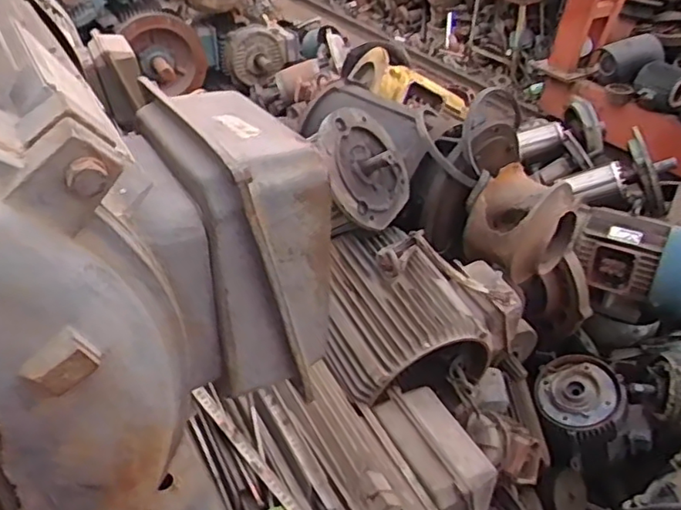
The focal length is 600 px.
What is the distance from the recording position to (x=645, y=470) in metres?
1.638

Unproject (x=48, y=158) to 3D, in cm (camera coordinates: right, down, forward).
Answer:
(-14.7, -4.9, 30.4)

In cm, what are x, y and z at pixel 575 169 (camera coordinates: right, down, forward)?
(76.4, -27.7, 195.6)

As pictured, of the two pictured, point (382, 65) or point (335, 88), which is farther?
point (382, 65)

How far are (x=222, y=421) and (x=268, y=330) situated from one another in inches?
14.41

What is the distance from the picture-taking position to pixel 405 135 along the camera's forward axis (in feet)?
4.208

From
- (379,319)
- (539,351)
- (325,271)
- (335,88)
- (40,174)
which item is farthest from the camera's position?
(539,351)

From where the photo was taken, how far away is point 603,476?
5.484 ft

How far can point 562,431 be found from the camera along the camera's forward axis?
154.2 centimetres

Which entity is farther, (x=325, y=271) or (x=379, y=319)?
(x=379, y=319)

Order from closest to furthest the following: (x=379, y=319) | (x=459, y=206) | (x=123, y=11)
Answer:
(x=379, y=319) → (x=459, y=206) → (x=123, y=11)

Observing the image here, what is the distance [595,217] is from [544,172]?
0.452 meters

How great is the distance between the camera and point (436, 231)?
4.021ft

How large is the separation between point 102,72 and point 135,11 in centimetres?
142.7

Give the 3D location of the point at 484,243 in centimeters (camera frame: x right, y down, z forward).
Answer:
(29.2, -2.4, 122.0)

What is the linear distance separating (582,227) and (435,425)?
2.910 ft

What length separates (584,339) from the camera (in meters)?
1.631

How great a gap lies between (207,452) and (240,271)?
433 millimetres

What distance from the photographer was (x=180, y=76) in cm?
278.0

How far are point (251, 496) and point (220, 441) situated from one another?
9.1 centimetres

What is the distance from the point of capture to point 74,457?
14.20 inches

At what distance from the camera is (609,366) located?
5.111 ft

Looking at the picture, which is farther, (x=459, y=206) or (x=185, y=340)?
(x=459, y=206)
